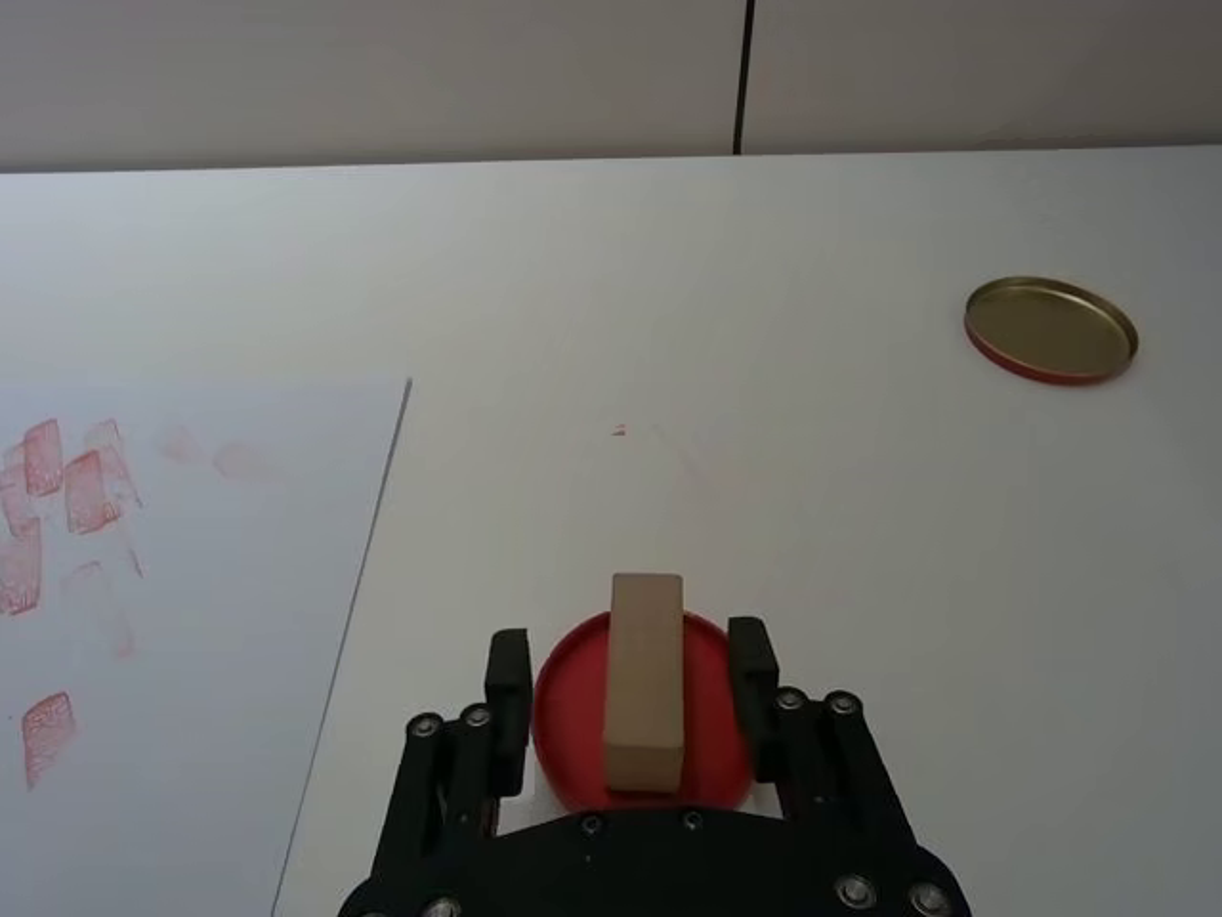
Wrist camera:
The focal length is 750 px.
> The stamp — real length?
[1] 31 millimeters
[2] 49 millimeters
2
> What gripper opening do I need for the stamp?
17 millimeters
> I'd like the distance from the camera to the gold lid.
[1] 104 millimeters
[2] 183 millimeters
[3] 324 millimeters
3
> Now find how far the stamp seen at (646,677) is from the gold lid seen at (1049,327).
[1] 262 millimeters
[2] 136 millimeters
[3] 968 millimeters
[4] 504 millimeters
1
